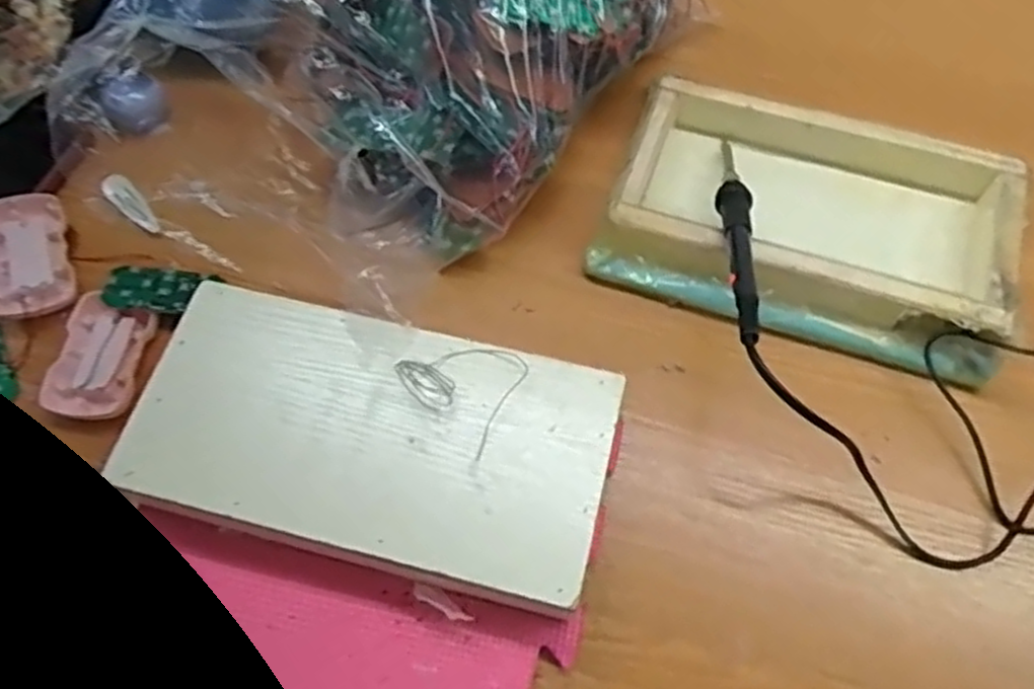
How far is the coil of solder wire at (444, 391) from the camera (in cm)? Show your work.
Endpoints: (394, 364), (483, 456)
Real size: about 7.3 cm
Apparent size = sqrt((483 - 394)^2 + (456 - 364)^2) = 128 px
Focal length: about 770 px
Depth = focal length * real size / apparent size = 770 * 7.3 / 128 = 43.9 cm
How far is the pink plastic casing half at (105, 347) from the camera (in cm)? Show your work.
Endpoints: (100, 291), (51, 412)
Real size: about 8.5 cm
Apparent size = sqrt((100 - 51)^2 + (412 - 291)^2) = 131 px
Depth = focal length * real size / apparent size = 770 * 8.5 / 131 = 50.0 cm
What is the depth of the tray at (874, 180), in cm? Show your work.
Endpoints: (624, 166), (1019, 262)
Real size: about 27.2 cm
Apparent size = sqrt((1019 - 624)^2 + (262 - 166)^2) = 406 px
Depth = focal length * real size / apparent size = 770 * 27.2 / 406 = 51.6 cm
